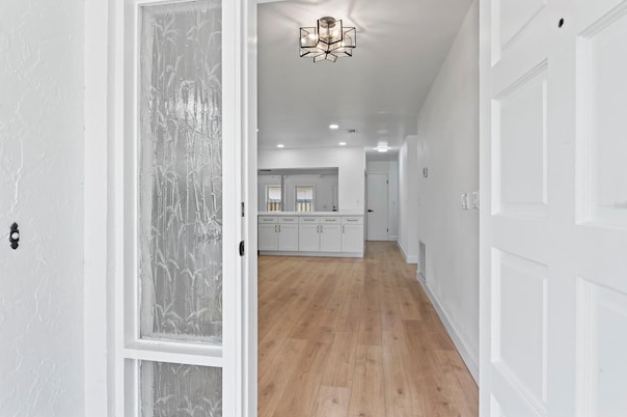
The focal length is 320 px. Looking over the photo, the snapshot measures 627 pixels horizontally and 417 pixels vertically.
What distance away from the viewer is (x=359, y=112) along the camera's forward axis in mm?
4313

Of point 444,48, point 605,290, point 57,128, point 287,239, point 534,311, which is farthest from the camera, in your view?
point 287,239

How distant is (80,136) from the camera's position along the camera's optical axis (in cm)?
112

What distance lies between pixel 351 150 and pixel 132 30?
587 centimetres

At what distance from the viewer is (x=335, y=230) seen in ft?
21.5

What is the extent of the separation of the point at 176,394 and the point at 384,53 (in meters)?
2.62

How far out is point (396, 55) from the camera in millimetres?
2627

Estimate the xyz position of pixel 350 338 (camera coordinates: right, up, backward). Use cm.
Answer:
(29, -102, -253)

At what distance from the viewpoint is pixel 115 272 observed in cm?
116

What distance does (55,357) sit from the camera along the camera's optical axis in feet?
3.44

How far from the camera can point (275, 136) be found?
5867mm

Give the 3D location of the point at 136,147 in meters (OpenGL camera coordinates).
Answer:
(-0.66, 0.23, -1.20)

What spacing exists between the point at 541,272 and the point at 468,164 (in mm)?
1479

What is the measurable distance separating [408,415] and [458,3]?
2.32m

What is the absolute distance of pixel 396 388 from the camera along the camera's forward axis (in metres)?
1.82

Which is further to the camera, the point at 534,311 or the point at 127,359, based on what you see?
the point at 127,359

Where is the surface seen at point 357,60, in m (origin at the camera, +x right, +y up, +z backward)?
(0.38, 1.27, -2.74)

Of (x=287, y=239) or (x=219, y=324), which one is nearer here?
(x=219, y=324)

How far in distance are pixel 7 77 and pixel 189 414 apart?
1.23 m

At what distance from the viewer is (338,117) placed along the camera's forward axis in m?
4.59

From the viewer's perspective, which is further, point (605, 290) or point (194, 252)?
point (194, 252)

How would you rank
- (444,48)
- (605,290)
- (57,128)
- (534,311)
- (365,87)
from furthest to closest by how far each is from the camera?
(365,87), (444,48), (57,128), (534,311), (605,290)

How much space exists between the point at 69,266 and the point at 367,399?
1515 millimetres
